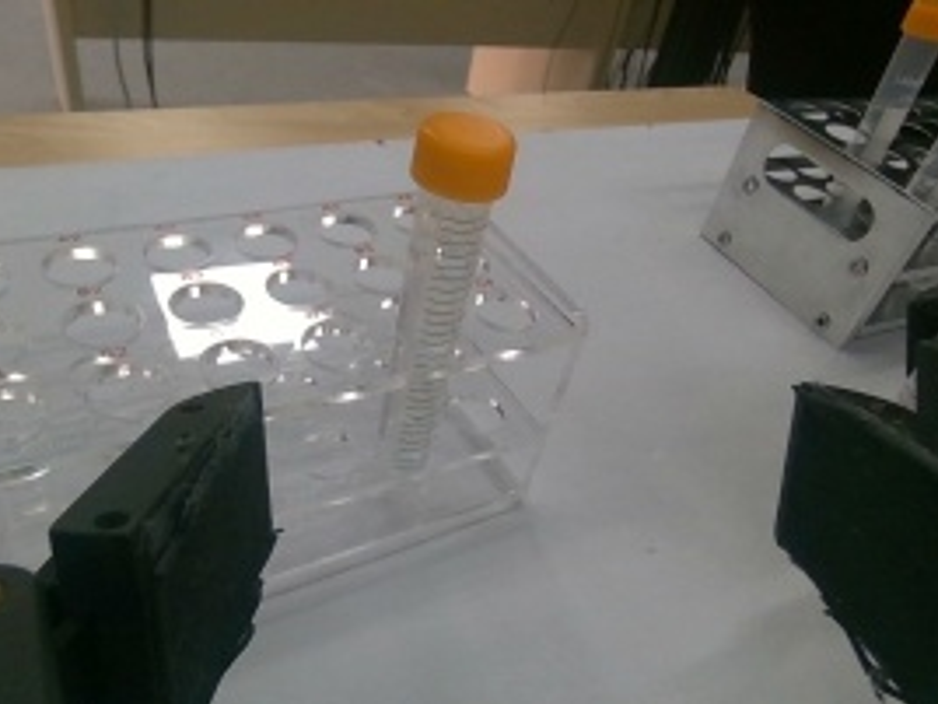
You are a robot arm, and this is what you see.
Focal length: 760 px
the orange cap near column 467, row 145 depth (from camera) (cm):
15.2
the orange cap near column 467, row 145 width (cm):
2.0
